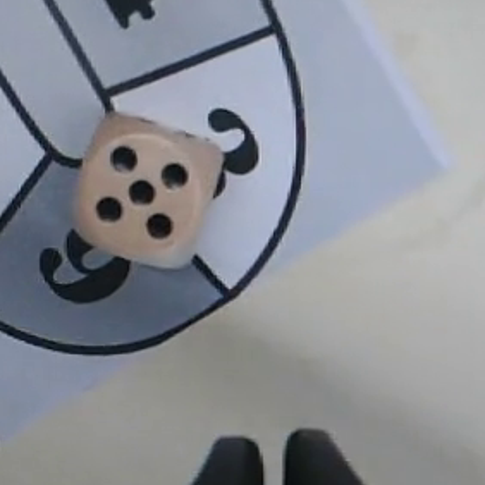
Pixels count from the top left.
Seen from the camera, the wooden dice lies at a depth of 19 cm.
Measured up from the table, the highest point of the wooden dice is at 3 cm.
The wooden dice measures 3 cm across.
